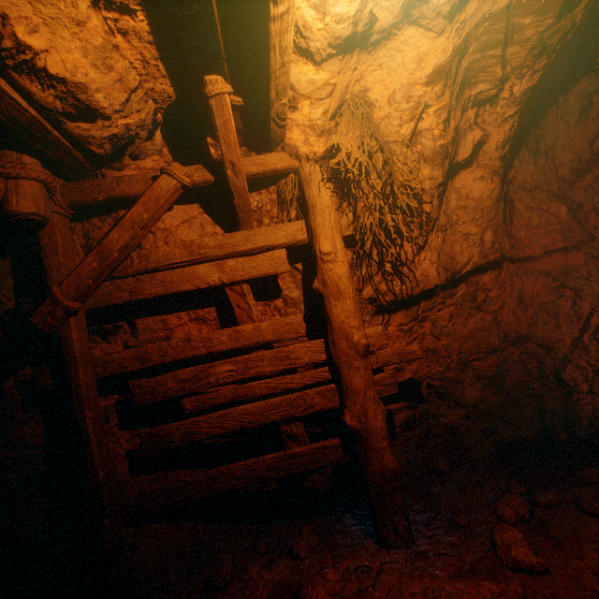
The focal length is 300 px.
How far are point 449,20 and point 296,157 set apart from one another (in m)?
1.61

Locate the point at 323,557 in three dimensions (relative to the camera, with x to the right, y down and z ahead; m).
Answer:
(0.22, 2.42, 2.81)

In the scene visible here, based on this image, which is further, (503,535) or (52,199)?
(52,199)

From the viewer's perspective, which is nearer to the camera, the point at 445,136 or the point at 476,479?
the point at 445,136

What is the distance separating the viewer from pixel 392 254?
360 centimetres

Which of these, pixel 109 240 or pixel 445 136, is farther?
pixel 445 136

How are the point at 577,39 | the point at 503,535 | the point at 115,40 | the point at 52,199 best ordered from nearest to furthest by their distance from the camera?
the point at 115,40, the point at 503,535, the point at 52,199, the point at 577,39

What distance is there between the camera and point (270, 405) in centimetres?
305

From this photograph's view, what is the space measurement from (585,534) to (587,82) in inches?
195

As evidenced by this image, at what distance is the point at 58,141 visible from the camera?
2.48 m

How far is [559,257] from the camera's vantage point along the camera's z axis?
4043 mm

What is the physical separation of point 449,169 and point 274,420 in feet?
11.4

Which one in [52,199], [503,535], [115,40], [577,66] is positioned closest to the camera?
[115,40]

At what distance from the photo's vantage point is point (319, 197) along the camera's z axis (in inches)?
118

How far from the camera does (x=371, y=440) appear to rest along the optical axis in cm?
283

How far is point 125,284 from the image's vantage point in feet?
9.91

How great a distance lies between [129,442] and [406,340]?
333cm

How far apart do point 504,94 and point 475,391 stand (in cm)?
345

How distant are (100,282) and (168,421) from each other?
1645 millimetres

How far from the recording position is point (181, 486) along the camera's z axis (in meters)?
2.89

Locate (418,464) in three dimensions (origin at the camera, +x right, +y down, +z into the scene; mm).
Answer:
(1531, 2119, 3842)

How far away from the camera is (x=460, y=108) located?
3227 millimetres

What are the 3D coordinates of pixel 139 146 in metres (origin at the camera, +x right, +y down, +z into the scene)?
(-1.57, -1.51, 2.95)
